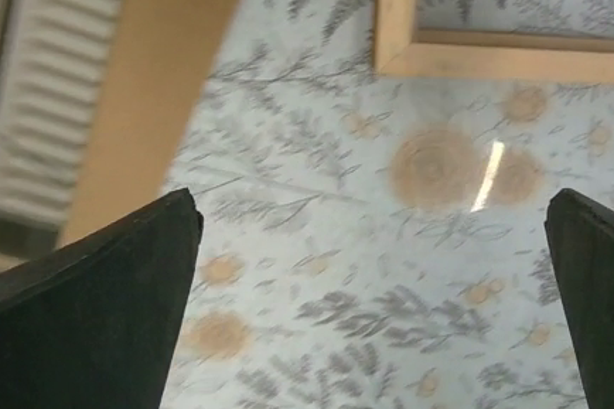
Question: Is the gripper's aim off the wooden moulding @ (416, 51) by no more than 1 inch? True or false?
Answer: false

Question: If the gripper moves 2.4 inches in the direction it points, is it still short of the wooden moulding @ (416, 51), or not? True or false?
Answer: true

